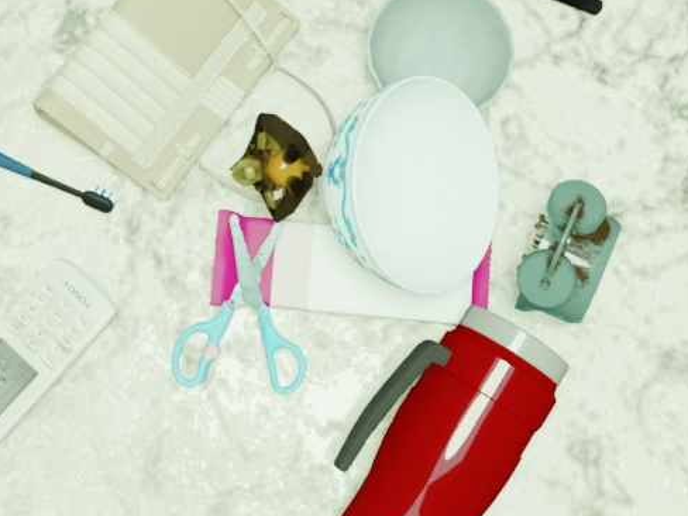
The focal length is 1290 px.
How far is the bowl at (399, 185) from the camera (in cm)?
88.2
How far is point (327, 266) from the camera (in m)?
0.913
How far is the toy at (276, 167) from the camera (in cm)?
87.7
